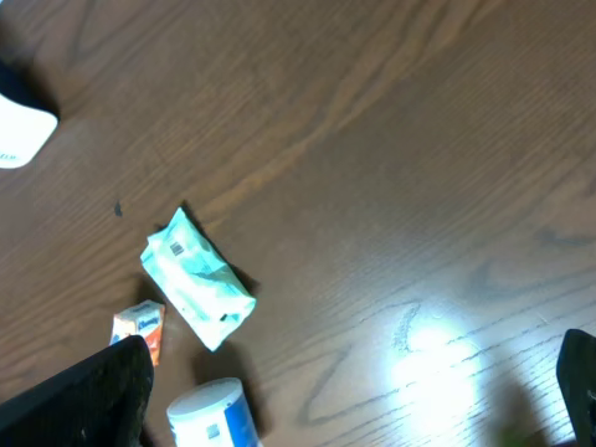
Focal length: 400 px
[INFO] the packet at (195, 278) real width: 0.070 meters.
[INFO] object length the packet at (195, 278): 0.128 meters.
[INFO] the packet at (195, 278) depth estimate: 0.410 meters.
